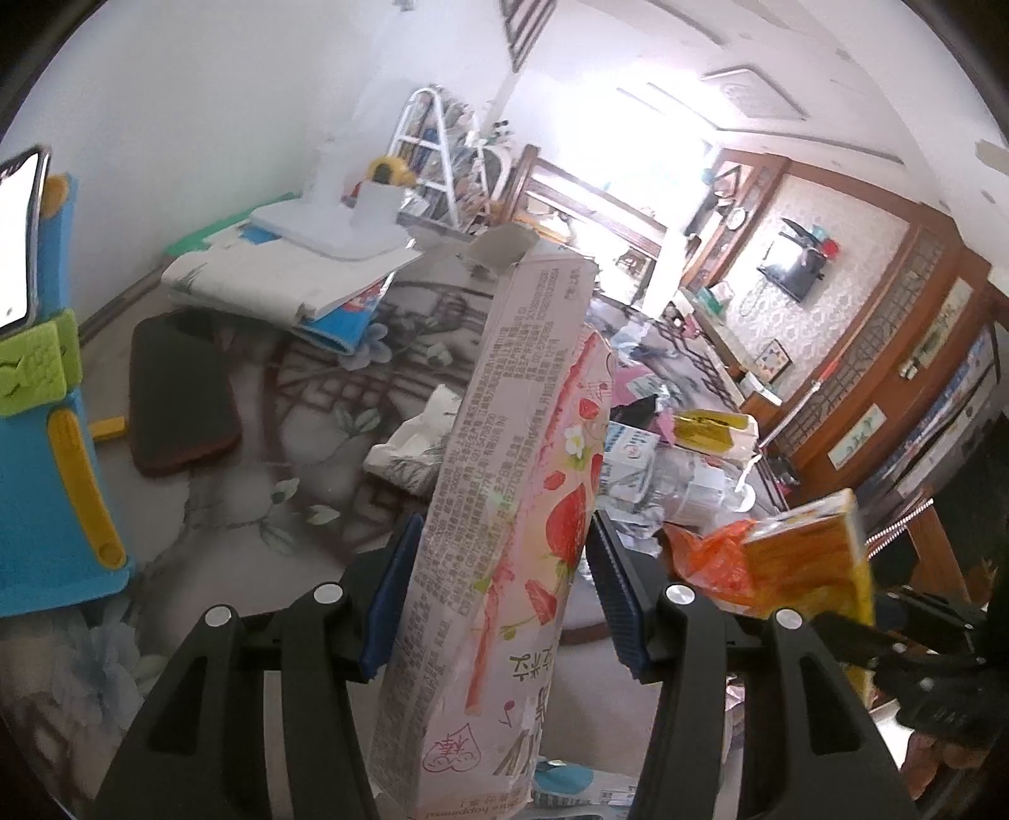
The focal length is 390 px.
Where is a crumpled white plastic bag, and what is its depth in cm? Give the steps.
Location: (417, 448)
Endpoints: (393, 485), (443, 384)
Size in the image = √((443 − 393)² + (485 − 384)²) = 113 px
Real size ≈ 7.2 cm
Distance from the camera = focal length × real size / size in the image = 390 × 7.2 / 113 = 24.8 cm
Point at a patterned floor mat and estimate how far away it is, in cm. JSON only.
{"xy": [251, 504], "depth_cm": 18.9}
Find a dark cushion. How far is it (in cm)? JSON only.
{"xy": [180, 398], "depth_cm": 19.9}
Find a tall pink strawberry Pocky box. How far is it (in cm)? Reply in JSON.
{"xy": [504, 504], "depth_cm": 7.5}
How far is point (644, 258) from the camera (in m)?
0.733
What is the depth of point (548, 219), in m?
0.705
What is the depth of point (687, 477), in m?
0.288
